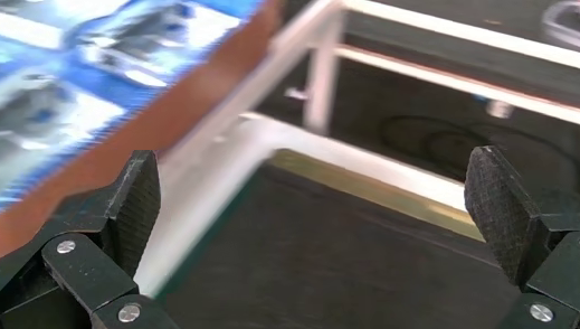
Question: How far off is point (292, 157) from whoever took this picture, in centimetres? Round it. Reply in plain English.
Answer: Measured from the camera, point (292, 157) is 67 centimetres away.

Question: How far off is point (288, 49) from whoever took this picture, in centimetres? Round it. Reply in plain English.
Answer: Measured from the camera, point (288, 49) is 51 centimetres away.

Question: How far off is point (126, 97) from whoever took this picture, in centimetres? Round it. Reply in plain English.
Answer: Measured from the camera, point (126, 97) is 36 centimetres away.

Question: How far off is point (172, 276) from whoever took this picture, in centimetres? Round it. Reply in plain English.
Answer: Measured from the camera, point (172, 276) is 52 centimetres away.

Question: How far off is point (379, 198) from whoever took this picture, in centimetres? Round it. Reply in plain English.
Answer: Measured from the camera, point (379, 198) is 66 centimetres away.

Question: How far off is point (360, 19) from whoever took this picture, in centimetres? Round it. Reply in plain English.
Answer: Measured from the camera, point (360, 19) is 109 centimetres away.

